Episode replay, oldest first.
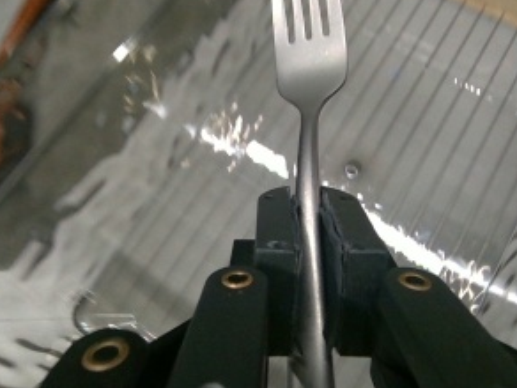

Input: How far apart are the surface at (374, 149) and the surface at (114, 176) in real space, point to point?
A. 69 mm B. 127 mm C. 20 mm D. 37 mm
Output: B
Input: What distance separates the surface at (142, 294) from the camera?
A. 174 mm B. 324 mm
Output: A
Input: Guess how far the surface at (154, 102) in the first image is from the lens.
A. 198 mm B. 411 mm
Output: A
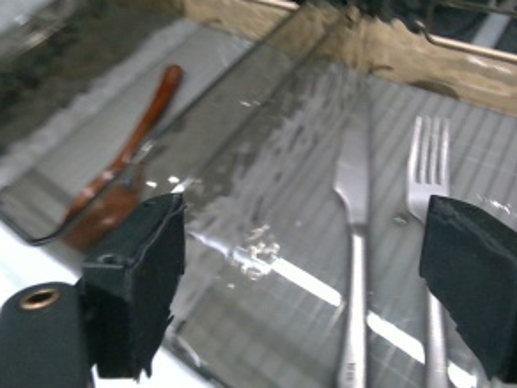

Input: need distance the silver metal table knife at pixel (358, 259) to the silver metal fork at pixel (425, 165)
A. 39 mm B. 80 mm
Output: B
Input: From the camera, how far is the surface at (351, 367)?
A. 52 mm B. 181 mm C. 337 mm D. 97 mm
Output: B
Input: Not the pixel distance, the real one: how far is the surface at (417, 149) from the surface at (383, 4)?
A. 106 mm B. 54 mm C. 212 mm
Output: A
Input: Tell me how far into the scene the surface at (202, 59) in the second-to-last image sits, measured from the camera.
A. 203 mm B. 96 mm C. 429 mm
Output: A
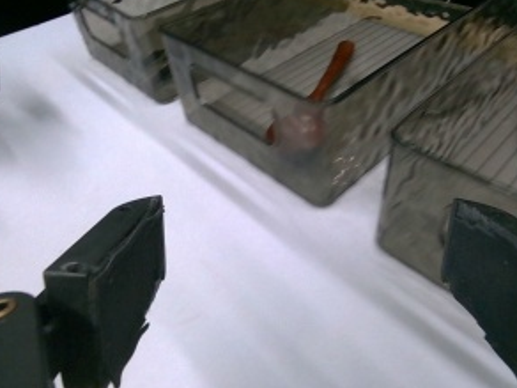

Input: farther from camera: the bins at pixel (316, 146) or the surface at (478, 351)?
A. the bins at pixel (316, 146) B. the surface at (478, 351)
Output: A
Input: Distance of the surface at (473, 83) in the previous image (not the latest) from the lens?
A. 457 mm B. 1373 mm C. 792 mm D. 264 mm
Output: D
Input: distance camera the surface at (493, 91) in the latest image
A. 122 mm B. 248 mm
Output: B
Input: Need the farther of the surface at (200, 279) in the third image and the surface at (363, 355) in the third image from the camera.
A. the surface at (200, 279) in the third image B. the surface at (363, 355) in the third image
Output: A
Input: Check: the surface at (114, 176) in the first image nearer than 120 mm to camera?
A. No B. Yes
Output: A
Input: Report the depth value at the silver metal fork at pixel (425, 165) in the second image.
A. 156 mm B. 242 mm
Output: B
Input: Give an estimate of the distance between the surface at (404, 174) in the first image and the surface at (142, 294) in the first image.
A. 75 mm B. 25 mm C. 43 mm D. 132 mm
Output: D
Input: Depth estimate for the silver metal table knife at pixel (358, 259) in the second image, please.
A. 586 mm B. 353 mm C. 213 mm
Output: C
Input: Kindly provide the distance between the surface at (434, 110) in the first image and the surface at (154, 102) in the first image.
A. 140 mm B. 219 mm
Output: A
